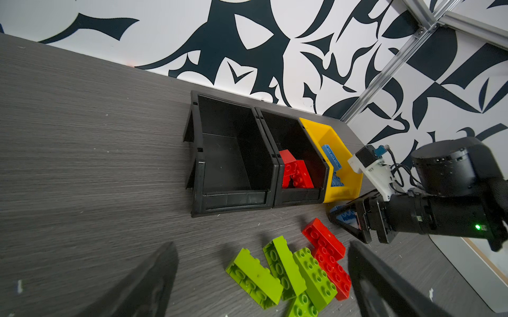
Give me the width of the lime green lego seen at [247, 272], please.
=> ~0.037 meters
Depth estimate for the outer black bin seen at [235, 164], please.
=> ~0.342 meters
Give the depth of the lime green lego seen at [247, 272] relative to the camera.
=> ~0.202 meters
